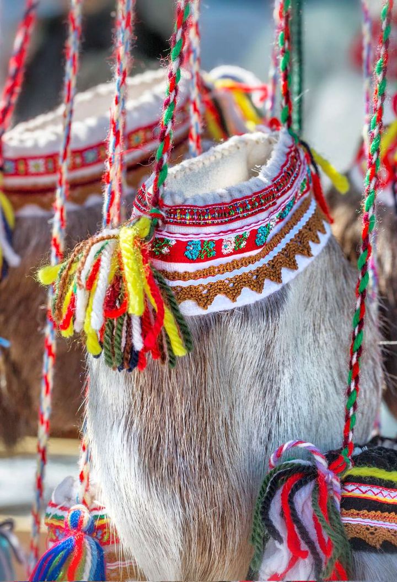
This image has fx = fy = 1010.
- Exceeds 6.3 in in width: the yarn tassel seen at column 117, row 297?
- No.
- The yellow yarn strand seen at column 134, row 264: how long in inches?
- 2.0 in.
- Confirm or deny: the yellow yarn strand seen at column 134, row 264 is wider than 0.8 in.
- No.
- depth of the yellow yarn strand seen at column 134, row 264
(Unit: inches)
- 23.1 in.
